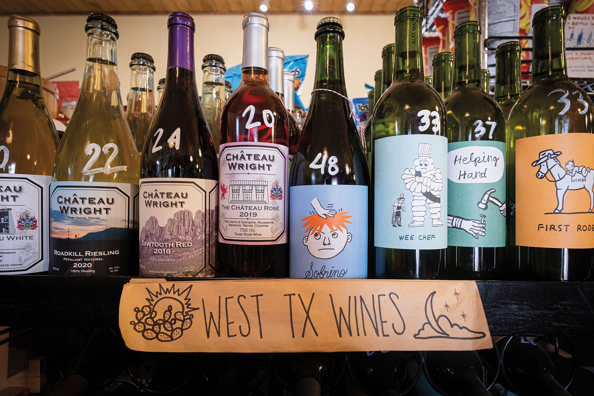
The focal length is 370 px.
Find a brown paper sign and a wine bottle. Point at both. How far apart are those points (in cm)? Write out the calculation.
Brown paper sign: pixel (300, 314), depth: about 37.7 cm
Wine bottle: pixel (410, 162), depth: about 40.4 cm
Offset in the image plane: about 19.6 cm
Depth offset = 40.4 - 37.7 = 2.7 cm
Straight-line distance = sqrt(offset in the image plane^2 + depth offset^2) = sqrt(19.6^2 + 2.7^2) = 19.8 cm
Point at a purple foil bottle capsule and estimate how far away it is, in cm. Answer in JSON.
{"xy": [180, 41], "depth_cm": 45.5}
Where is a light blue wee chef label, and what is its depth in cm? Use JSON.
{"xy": [410, 192], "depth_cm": 40.4}
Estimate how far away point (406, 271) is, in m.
0.41
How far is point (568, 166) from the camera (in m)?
0.39
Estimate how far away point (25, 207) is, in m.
0.44
